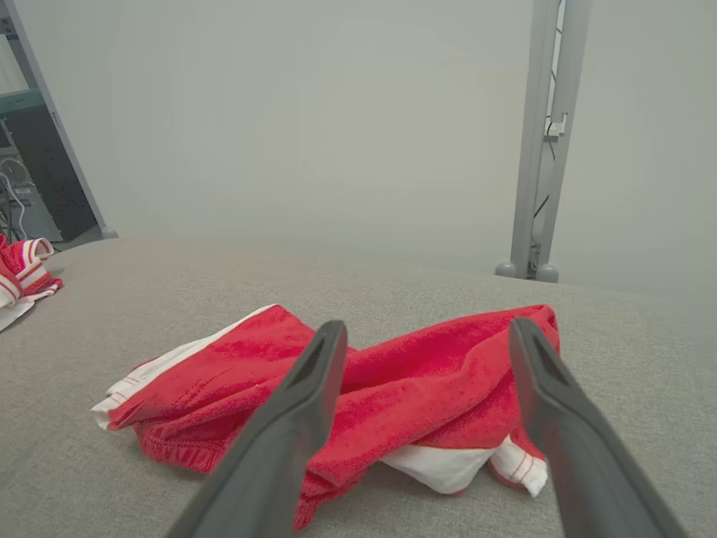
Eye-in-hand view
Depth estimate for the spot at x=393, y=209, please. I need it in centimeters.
about 77.4 cm
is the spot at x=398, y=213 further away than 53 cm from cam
yes
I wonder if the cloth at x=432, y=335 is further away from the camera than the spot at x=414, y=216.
no
